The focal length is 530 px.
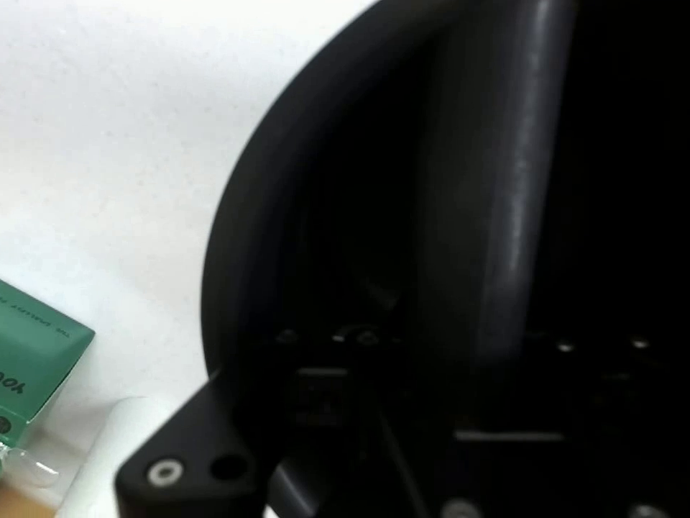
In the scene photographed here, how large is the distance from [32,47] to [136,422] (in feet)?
0.981

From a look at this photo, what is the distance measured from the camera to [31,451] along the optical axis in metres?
0.470

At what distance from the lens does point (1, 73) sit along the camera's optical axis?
1.197 ft

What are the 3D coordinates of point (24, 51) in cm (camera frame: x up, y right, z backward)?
(14.3, -22.1, -36.0)

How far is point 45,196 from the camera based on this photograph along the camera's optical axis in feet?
1.308

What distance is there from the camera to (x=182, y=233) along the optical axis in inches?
16.38

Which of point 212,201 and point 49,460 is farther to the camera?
point 49,460

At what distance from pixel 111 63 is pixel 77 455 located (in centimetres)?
35.4

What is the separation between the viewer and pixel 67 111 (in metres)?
0.377

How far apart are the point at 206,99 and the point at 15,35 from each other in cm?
13.3

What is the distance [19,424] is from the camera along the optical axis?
335 millimetres

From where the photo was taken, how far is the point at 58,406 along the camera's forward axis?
0.470 m

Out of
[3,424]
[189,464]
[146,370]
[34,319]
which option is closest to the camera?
[189,464]

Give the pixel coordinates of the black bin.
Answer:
[237,238]

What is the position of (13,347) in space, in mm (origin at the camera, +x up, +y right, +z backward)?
(-64, -237, -373)

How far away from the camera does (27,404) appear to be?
344 millimetres

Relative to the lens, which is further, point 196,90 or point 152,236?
point 152,236

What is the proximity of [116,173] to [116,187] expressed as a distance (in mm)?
11
